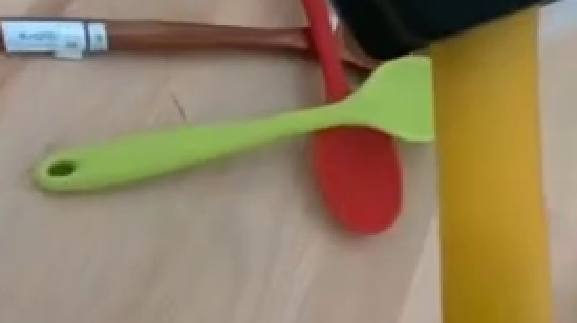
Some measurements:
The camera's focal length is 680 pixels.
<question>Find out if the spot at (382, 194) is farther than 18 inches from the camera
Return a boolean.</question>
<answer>false</answer>
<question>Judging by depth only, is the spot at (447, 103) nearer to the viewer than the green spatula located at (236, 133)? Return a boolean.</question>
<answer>true</answer>
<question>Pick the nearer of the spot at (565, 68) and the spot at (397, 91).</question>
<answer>the spot at (397, 91)</answer>
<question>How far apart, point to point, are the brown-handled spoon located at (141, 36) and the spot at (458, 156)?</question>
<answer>10.0 inches</answer>
